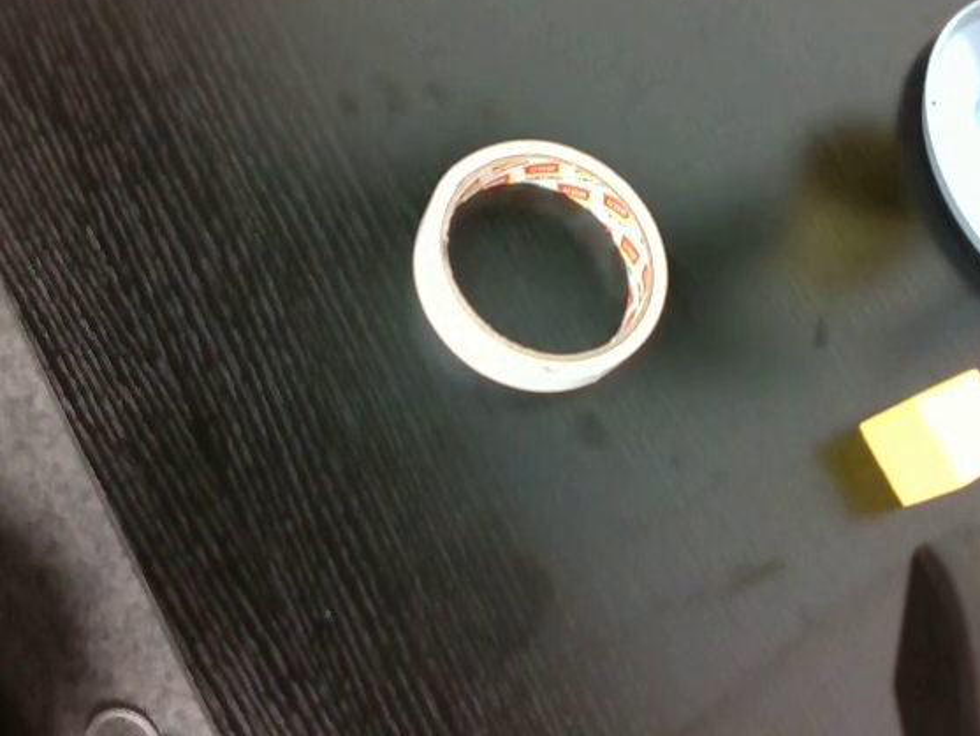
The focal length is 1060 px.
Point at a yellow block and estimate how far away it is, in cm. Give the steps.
Position in the image: (947, 435)
Opposite edges: (919, 394), (964, 485)
Size in the image = √((964 − 919)² + (485 − 394)²) = 102 px
Physical size ≈ 3.5 cm
Depth = focal length × physical size / size in the image = 1060 × 3.5 / 102 = 36.4 cm
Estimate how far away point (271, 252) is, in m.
0.35
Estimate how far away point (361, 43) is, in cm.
38.5
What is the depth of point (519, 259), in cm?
37.7
